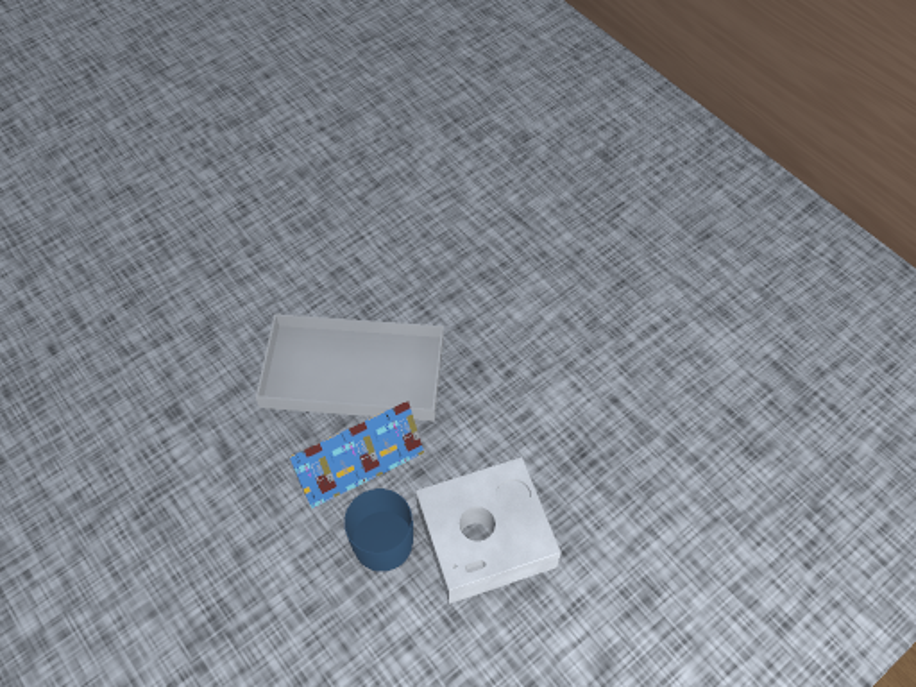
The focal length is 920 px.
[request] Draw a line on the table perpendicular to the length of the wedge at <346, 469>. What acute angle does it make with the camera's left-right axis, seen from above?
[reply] approx. 62°
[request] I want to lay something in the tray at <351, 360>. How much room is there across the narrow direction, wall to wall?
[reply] approx. 4in
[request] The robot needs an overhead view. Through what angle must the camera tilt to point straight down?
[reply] approx. 31°
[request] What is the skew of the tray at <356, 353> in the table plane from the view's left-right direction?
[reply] approx. 5°
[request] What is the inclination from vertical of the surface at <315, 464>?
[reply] approx. 23°
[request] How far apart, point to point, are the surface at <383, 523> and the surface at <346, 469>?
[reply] approx. 3in
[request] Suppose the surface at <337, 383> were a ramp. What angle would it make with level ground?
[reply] approx. 0°
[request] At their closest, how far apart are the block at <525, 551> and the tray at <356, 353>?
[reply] approx. 4in
